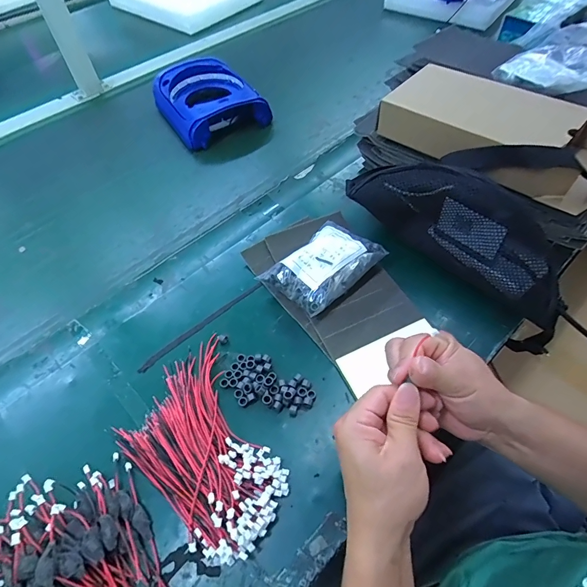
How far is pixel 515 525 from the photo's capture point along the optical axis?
0.412 meters

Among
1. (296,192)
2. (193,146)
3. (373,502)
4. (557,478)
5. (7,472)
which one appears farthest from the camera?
(193,146)

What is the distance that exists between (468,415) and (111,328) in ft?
1.351

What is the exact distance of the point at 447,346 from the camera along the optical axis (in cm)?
31.4

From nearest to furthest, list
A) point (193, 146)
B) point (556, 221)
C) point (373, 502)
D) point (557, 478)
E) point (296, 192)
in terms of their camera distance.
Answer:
point (373, 502) → point (557, 478) → point (556, 221) → point (296, 192) → point (193, 146)

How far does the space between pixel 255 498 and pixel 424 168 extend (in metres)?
0.395

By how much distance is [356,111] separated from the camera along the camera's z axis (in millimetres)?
709

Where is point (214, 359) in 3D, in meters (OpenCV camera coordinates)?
(-0.092, 0.077, 0.438)

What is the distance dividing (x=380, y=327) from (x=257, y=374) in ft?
0.503

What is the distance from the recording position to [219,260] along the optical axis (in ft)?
1.735

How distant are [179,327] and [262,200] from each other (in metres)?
0.249

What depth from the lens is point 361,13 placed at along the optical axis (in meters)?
0.966

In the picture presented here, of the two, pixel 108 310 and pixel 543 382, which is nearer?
pixel 108 310

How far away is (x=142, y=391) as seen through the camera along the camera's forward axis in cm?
42.2

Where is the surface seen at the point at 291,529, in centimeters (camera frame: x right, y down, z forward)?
(-0.2, 21.2, 33.6)

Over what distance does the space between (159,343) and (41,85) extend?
3.806 feet

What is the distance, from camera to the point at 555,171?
41.9cm

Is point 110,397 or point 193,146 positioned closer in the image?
point 110,397

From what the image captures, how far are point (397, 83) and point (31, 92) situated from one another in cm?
114.5

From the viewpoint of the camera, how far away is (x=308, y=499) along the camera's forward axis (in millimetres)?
349

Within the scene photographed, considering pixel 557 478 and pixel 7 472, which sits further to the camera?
pixel 7 472

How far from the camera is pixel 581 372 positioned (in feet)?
1.946

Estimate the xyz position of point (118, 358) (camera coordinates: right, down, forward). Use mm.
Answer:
(-210, 77, 449)
